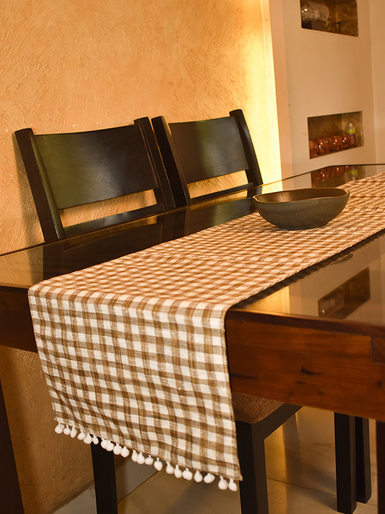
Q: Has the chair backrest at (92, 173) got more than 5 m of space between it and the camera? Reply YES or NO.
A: NO
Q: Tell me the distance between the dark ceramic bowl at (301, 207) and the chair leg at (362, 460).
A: About 0.92 m
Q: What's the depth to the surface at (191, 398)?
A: About 1.66 m
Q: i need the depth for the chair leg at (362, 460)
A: About 2.54 m
